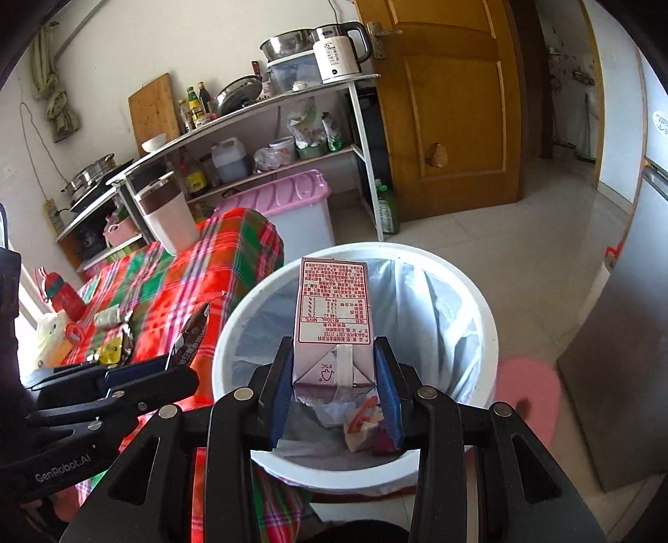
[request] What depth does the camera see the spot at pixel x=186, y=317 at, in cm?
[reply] 26.5 cm
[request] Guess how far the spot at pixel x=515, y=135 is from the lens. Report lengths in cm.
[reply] 90.4 cm
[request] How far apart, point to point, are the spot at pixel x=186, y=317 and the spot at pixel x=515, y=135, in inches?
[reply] 59.2 in
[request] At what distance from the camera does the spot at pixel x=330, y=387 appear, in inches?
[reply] 4.1 in
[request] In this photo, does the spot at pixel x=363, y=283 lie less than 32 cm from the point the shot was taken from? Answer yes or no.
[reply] yes
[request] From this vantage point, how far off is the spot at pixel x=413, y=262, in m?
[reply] 0.259 m
